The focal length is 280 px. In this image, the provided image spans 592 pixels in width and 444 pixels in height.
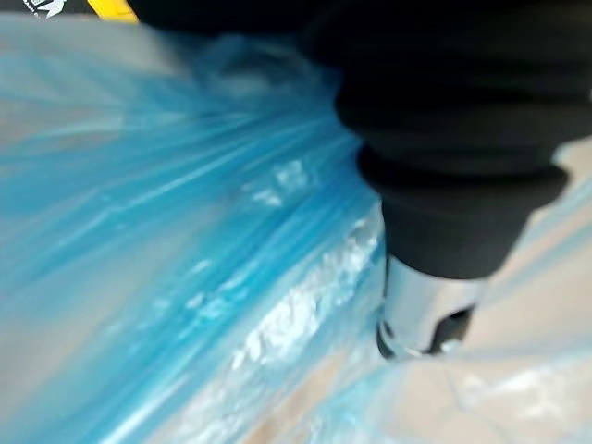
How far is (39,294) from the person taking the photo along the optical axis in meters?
0.214

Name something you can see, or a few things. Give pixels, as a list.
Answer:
- bag (184, 231)

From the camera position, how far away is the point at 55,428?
197 mm
